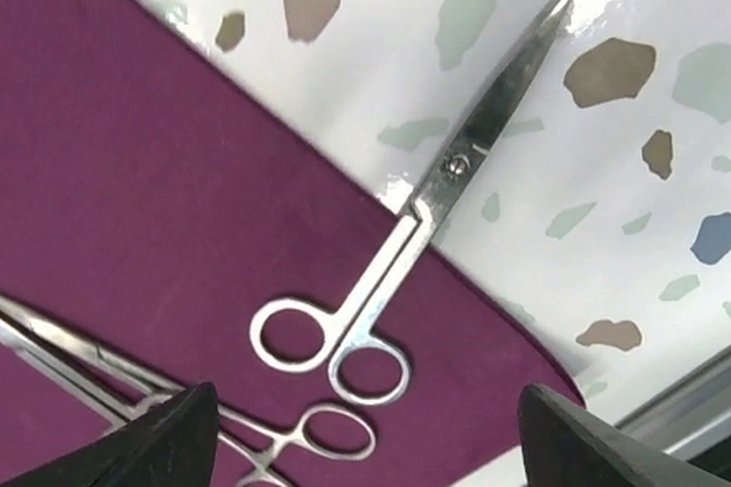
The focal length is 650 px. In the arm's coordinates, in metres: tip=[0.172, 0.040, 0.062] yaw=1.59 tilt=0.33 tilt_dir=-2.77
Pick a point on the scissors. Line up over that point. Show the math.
Scissors: at (344, 326)
Spot straight below the gripper: (391, 284)
Error right in the image ≈ -0.014 m
Error up in the image ≈ -0.016 m
Image right, in the arm's axes = (cos(yaw), sin(yaw)) = (cos(1.59), sin(1.59)) = (-0.019, 1.000)
Image up, in the arm's axes = (-sin(yaw), cos(yaw)) = (-1.000, -0.019)
Move = error right × image right + error up × image up = -0.014 × (-0.019, 1.000) + (-0.016) × (-1.000, -0.019) = (0.016, -0.014) m
Target = tip + move = (0.172, 0.040) + (0.016, -0.014) = (0.188, 0.026) m
Distance to move = √(0.016² + (-0.014)²) = 0.021 m
Lined up before moving (within 0.02 m)? 0.021 ≥ 0.02, so no
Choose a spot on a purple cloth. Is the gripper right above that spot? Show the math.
Purple cloth: at (33, 137)
Spot straight below the gripper: (391, 284)
Error right in the image ≈ -0.100 m
Error up in the image ≈ 0.044 m
Image right, in the arm's axes = (cos(yaw), sin(yaw)) = (cos(1.59), sin(1.59)) = (-0.019, 1.000)
Image up, in the arm's axes = (-sin(yaw), cos(yaw)) = (-1.000, -0.019)
Move = error right × image right + error up × image up = -0.100 × (-0.019, 1.000) + 0.044 × (-1.000, -0.019) = (-0.042, -0.101) m
Target = tip + move = (0.172, 0.040) + (-0.042, -0.101) = (0.130, -0.061) m
Distance to move = √((-0.042)² + (-0.101)²) = 0.109 m
Lined up (within 0.02 m)? 0.109 ≥ 0.02, so no
